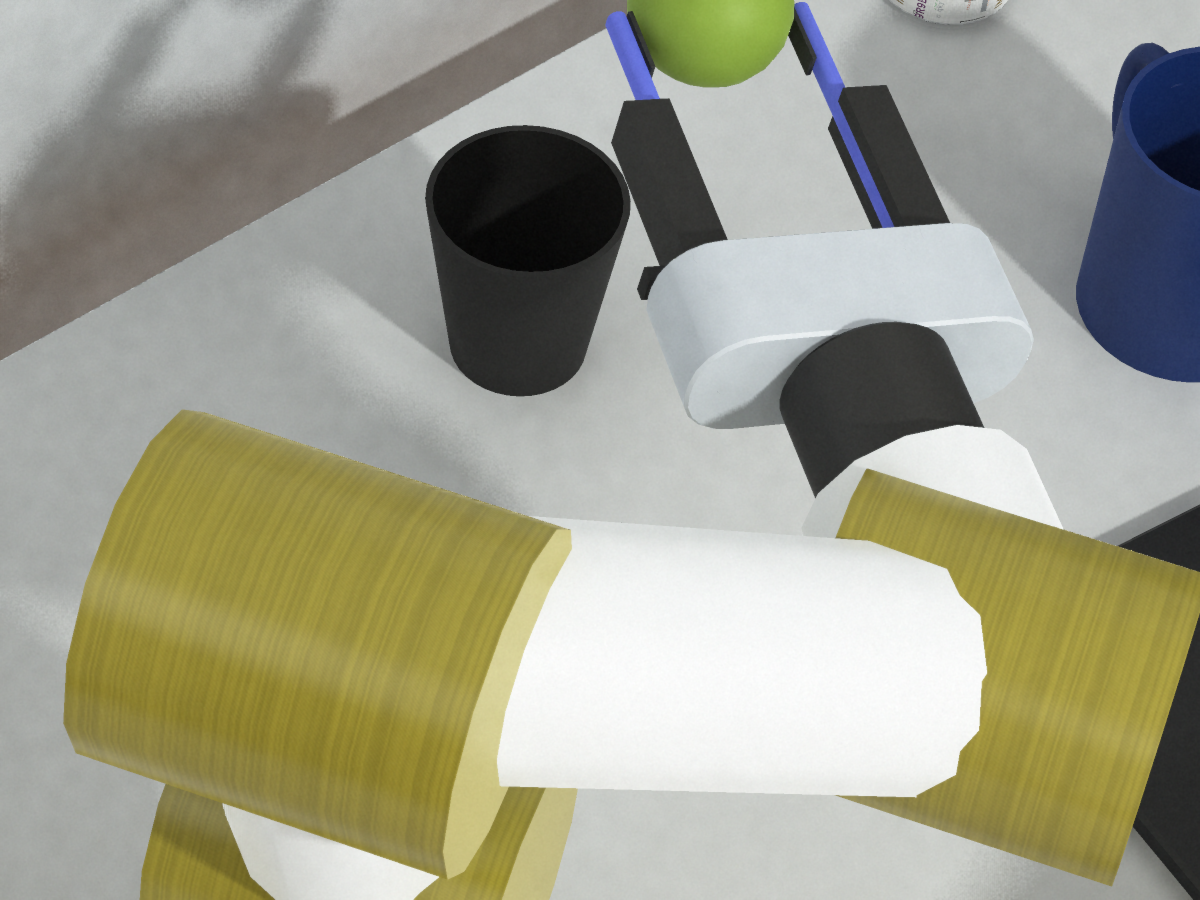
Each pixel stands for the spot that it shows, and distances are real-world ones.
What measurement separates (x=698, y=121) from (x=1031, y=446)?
0.748ft

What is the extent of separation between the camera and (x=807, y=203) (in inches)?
61.90

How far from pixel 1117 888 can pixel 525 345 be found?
32.8 cm

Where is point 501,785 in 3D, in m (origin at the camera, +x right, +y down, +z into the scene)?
(-0.028, 0.097, 1.016)

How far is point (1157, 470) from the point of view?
58.65 inches

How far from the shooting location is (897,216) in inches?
48.58

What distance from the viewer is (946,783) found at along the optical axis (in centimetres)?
108.5

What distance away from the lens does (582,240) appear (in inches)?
58.66

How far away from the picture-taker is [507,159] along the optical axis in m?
1.47

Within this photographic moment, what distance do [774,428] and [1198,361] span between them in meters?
0.19

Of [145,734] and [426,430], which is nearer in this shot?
[145,734]

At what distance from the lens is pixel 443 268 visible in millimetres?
1443

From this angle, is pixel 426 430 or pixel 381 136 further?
pixel 381 136

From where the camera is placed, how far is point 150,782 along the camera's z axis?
4.467 ft

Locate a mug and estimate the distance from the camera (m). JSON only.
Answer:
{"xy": [1149, 220], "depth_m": 1.460}

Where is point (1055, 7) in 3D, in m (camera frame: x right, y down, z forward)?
(0.214, -0.208, 1.660)

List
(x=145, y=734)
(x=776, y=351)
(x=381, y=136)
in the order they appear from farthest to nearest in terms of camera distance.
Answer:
(x=381, y=136) → (x=776, y=351) → (x=145, y=734)

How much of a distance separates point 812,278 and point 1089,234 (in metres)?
0.37
